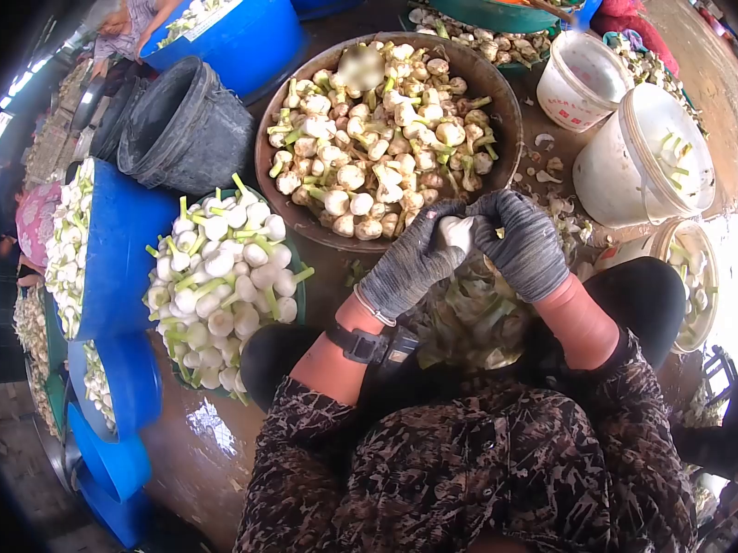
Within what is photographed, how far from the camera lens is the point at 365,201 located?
0.581 metres

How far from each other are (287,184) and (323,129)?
15.7 centimetres

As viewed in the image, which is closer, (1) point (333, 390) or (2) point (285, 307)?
(1) point (333, 390)

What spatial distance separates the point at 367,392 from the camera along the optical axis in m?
0.330

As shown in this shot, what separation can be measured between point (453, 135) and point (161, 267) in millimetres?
771

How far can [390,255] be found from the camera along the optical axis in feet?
0.968

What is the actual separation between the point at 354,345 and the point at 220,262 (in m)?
0.366

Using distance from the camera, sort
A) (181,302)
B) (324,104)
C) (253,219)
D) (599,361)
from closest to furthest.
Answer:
(599,361) < (181,302) < (253,219) < (324,104)

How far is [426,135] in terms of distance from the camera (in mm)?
552

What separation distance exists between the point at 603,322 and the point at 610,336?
0.020 meters

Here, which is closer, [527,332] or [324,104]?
[527,332]

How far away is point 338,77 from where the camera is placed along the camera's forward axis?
60.4 cm

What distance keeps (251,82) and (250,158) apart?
42.7 cm

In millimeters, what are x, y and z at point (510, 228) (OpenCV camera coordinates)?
(141, -49, 256)

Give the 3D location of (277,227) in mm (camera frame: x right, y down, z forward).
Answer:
(-197, -106, 584)

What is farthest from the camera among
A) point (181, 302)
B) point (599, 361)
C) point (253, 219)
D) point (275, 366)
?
point (253, 219)

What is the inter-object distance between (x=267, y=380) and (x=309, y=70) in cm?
78.2

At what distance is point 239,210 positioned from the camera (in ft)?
1.936

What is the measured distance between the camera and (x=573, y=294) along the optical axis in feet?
0.804

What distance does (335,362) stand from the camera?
0.985 feet

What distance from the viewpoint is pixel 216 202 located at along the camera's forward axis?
599 millimetres

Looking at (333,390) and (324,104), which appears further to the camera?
(324,104)

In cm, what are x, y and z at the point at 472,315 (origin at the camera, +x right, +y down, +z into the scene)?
(21.4, 8.1, 55.7)
